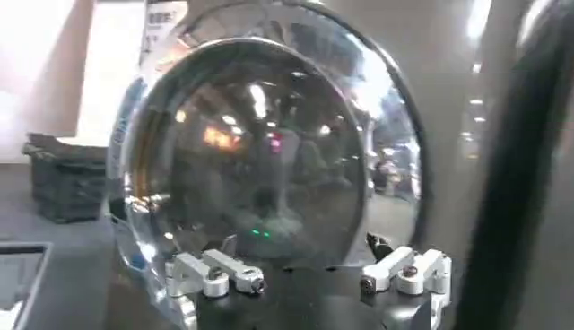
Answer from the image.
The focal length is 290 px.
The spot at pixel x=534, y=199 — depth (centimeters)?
33.5

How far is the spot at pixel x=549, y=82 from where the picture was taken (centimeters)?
33.4

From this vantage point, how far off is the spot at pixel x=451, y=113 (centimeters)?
36.1

